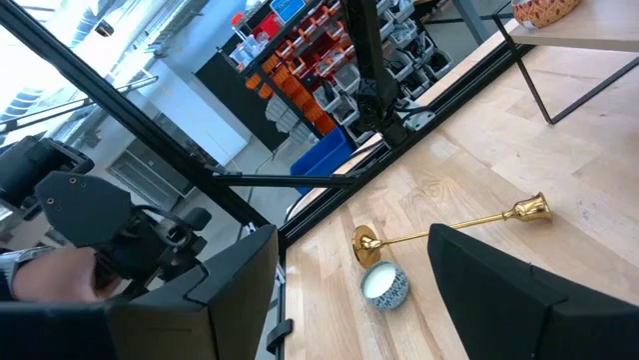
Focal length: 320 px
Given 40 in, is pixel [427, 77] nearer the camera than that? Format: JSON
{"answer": false}
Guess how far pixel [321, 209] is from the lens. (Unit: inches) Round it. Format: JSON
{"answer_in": 29}
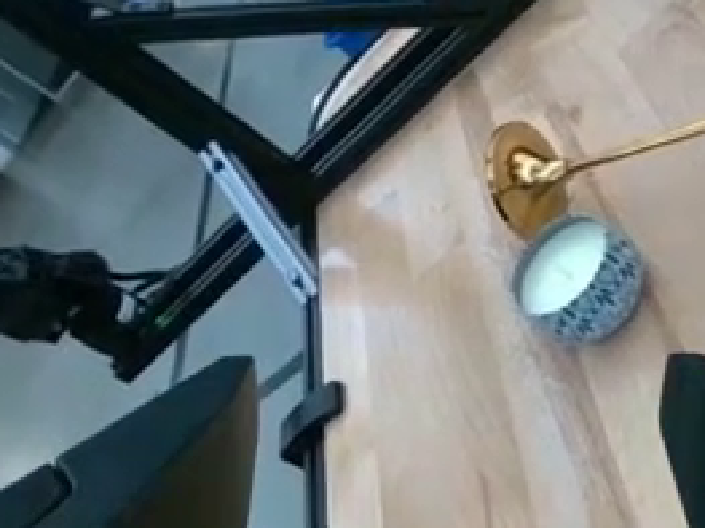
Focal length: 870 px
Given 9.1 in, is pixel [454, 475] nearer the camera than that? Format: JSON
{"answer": false}
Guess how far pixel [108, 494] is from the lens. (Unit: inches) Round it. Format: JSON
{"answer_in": 3}
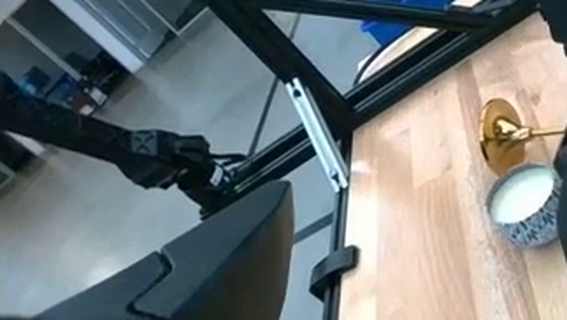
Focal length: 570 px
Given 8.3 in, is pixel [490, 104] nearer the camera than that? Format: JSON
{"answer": false}
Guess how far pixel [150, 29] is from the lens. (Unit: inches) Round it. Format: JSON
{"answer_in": 200}
